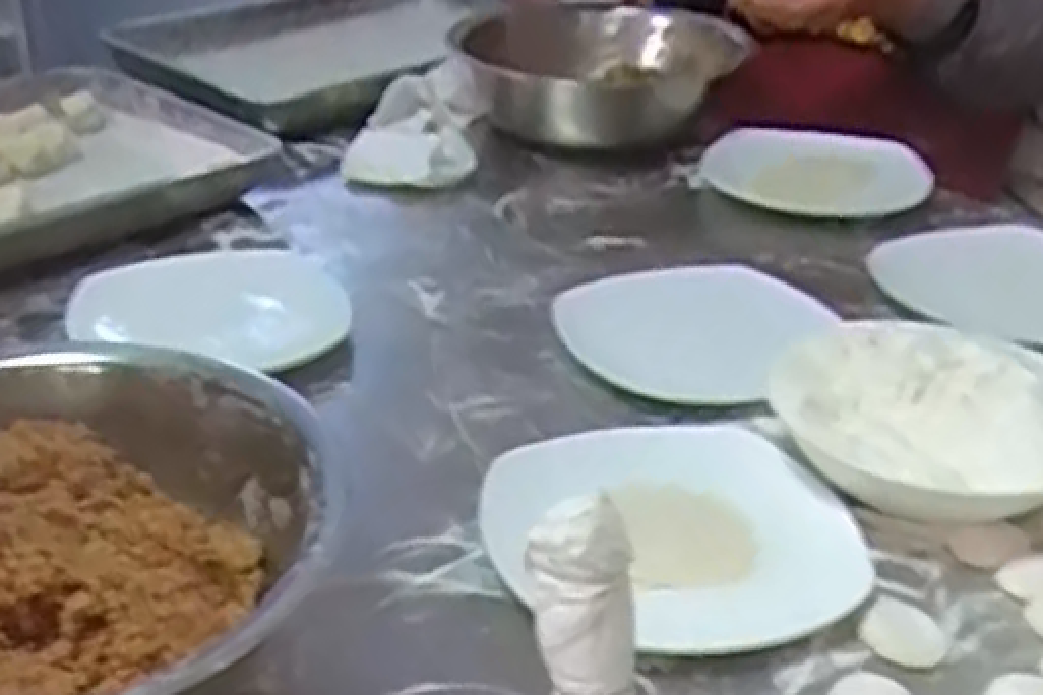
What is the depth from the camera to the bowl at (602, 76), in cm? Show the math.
Edge pixels: (447, 36), (752, 55)
True span across the view: about 28.2 cm
Apparent span = sqrt((752 - 447)^2 + (55 - 36)^2) = 306 px
Focal length: about 1220 px
Depth = focal length * true span / apparent span = 1220 * 28.2 / 306 = 112.4 cm
